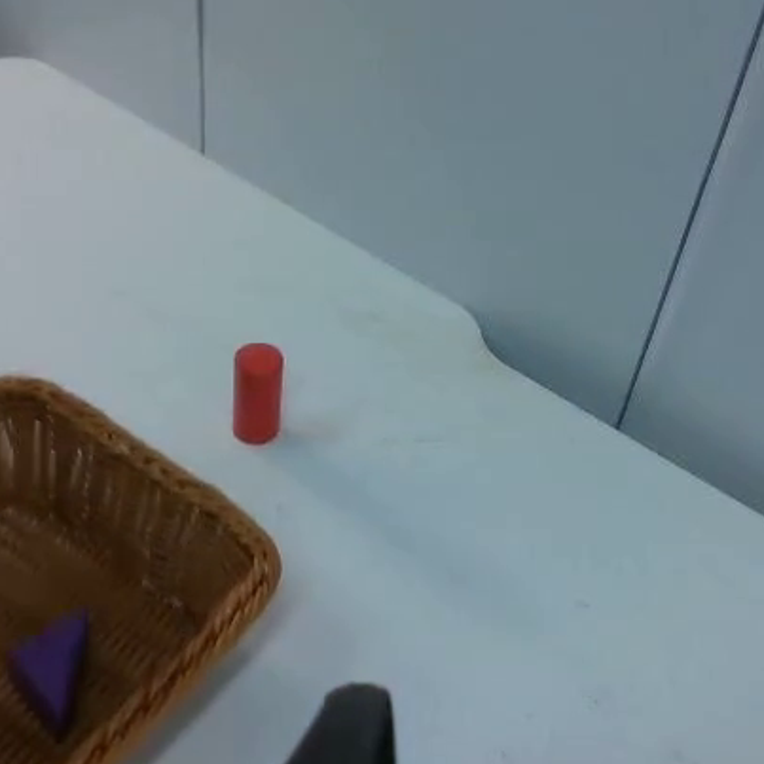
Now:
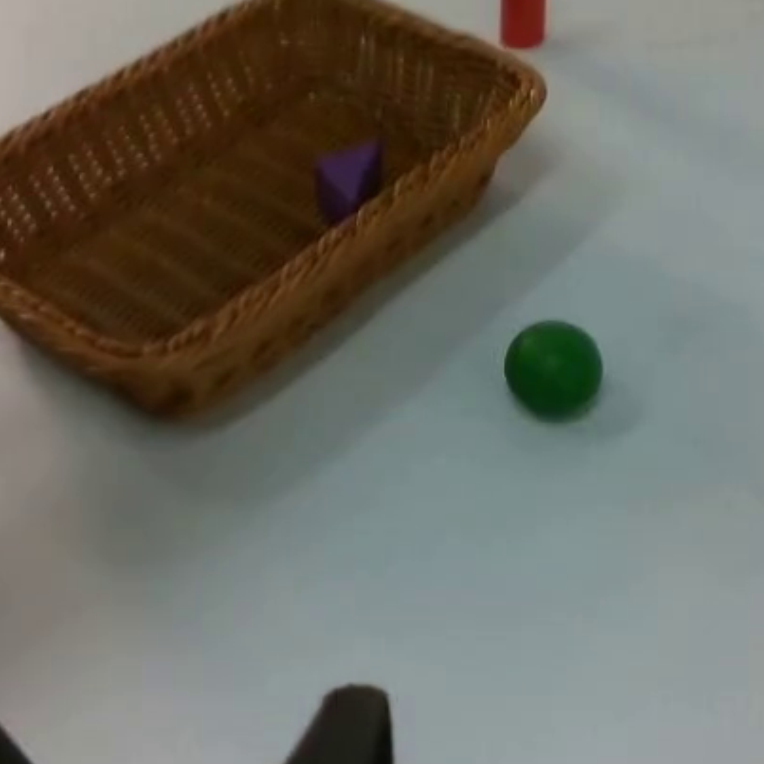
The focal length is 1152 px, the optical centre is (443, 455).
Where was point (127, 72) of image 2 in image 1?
out of view
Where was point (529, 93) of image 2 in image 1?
[263, 572]
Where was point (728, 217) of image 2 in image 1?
[462, 678]
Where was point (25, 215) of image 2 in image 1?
out of view
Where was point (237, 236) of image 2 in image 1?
out of view
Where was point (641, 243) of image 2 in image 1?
hidden
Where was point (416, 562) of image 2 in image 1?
out of view
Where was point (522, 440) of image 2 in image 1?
out of view
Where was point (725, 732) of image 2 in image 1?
out of view
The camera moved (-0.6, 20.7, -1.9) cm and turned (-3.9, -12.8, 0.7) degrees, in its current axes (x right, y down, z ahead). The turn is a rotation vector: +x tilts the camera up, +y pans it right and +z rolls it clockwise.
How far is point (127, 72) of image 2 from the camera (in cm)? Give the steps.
Match in image 1: out of view, so can't triangulate
Depth ~ 62.4 cm
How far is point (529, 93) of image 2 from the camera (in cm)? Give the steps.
Match in image 1: (263, 572)
Lens distortion: small
Without the rotation = (263, 572) rotated by (3.9, 12.8, -0.7) degrees = (523, 493)
Parallax in y = 493 - 93 = 400 px
Pixels from centre = 493 - 455 = 38 px
Depth = (focal length * move down - pixels from centre * move ahead) / parallax = (1152 * 20.7 - 38 * (-1.9)) / 400 = (23846.4 - (-72.2)) / 400 = 23918.6 / 400 = 59.8 cm
